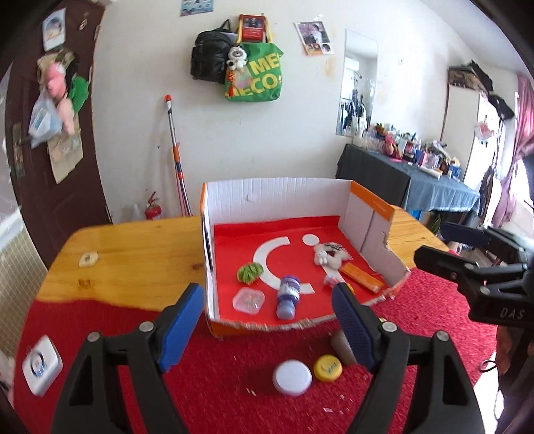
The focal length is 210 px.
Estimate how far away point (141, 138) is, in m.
1.049
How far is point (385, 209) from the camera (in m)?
0.284
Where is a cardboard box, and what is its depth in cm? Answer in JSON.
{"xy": [267, 199], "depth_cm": 36.0}
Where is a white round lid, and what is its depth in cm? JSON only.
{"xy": [292, 377], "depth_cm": 16.9}
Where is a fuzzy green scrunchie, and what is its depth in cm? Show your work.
Pixel: (253, 270)
Endpoints: (239, 281), (259, 263)
Size in the image = √((259 − 239)² + (281 − 263)²) = 27 px
Actual size ≈ 3.8 cm
Distance = focal length × actual size ÷ size in the image = 210 × 3.8 ÷ 27 = 29.6 cm
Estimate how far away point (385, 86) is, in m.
1.075
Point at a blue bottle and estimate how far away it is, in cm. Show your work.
Pixel: (290, 283)
Endpoints: (277, 297), (299, 298)
Size in the image = √((299 − 277)² + (298 − 297)²) = 22 px
Actual size ≈ 2.7 cm
Distance = focal length × actual size ÷ size in the image = 210 × 2.7 ÷ 22 = 25.8 cm
